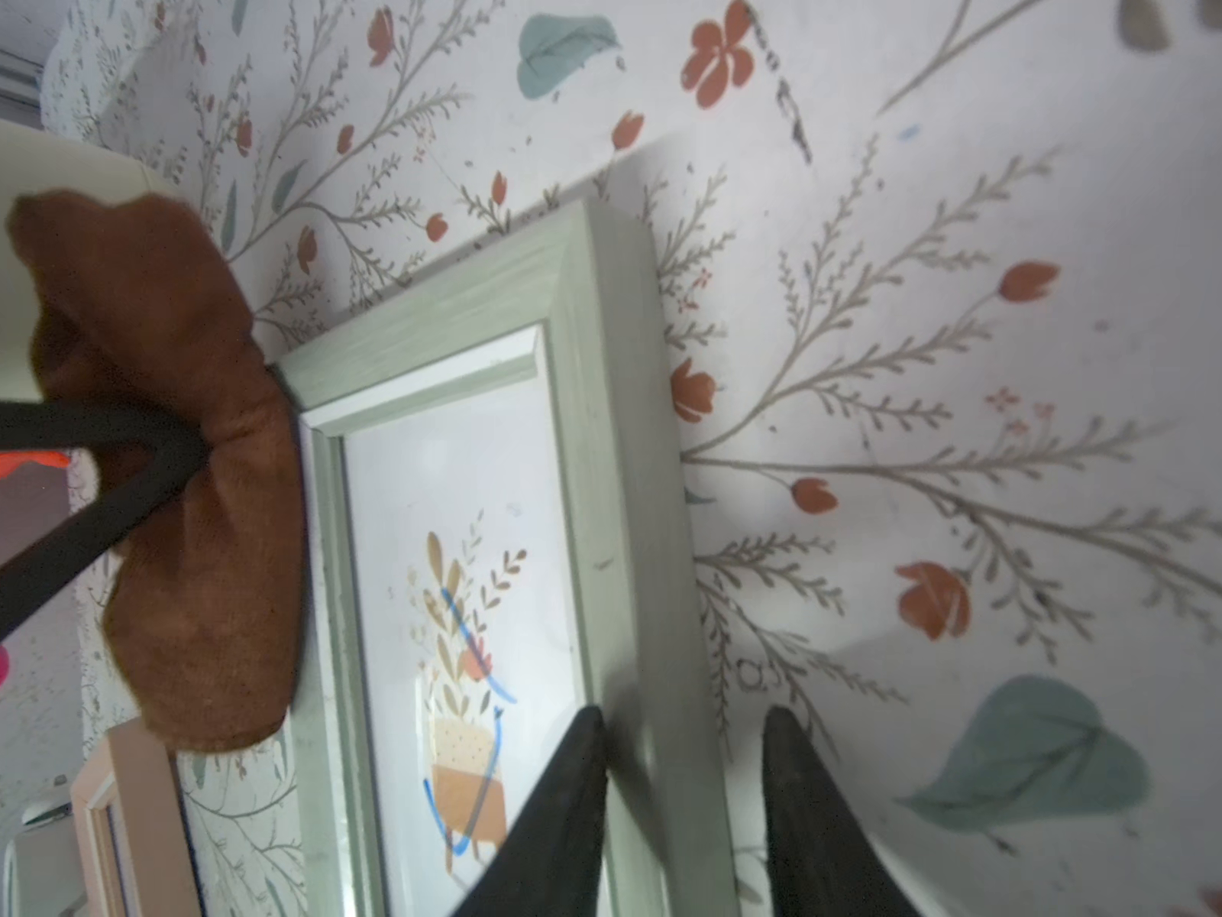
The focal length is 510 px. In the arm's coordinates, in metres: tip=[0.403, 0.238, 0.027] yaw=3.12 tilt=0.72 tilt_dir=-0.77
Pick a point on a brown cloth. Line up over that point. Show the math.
Brown cloth: pixel (143, 326)
Going straight down, the gripper lands at: (688, 741)
Offset right in the picture ≈ -0.141 m
Offset up in the picture ≈ 0.079 m
Picture right, in the arm's axes = (cos(yaw), sin(yaw)) = (cos(3.12), sin(3.12)) = (-1.000, 0.022)
Picture up, in the arm's axes = (-sin(yaw), cos(yaw)) = (-0.022, -1.000)
Move = offset right × picture right + offset up × picture up = -0.141 × (-1.000, 0.022) + 0.079 × (-0.022, -1.000) = (0.139, -0.082) m
Target = tip + move = (0.403, 0.238) + (0.139, -0.082) = (0.542, 0.156) m
Distance to move = √(0.139² + (-0.082)²) = 0.161 m
Lined up before the move (within 0.02 m)? 0.161 ≥ 0.02, so no
